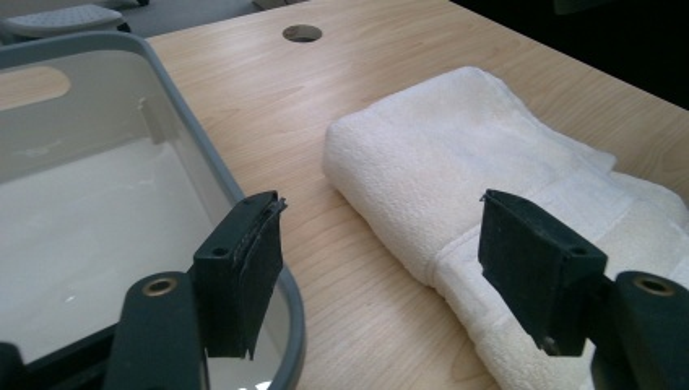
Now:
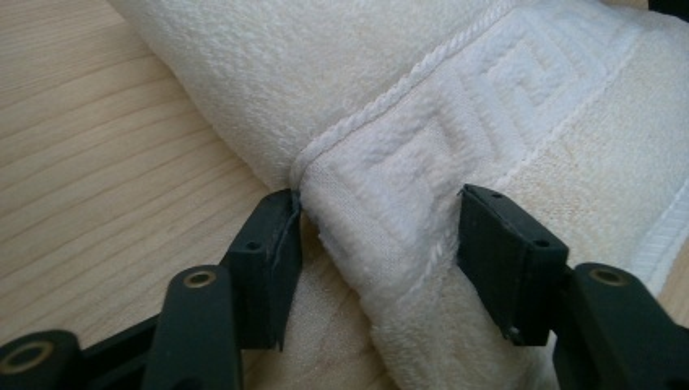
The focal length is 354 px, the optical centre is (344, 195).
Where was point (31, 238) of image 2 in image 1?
[306, 306]
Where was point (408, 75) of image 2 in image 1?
hidden
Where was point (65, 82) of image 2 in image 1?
[304, 223]
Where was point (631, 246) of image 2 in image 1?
hidden
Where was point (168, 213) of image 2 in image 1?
[365, 296]
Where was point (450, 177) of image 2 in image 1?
hidden
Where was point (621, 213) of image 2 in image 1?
hidden
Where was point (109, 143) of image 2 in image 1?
[331, 257]
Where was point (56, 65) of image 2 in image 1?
[298, 213]
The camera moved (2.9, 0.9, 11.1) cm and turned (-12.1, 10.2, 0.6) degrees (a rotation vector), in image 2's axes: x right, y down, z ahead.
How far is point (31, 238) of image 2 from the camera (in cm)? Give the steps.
Same point in image 1: (306, 306)
Lens distortion: small
Corrected for the turn = (306, 306) rotated by (12.1, -10.2, -0.6) degrees = (244, 231)
Shift in x = 244 − 31 = 213 px
Pixels from centre = 244 − 344 = -100 px
Depth = (focal length × move right − pixels from centre × move ahead) / shift = (354 × 2.9 − (-100) × 11.1) / 213 = (1026.6 − (-1110)) / 213 = 2136.6 / 213 = 10.0 cm
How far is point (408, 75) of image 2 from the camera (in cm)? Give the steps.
Same point in image 1: hidden, so can't triangulate
Estimated depth ≈ 10.7 cm
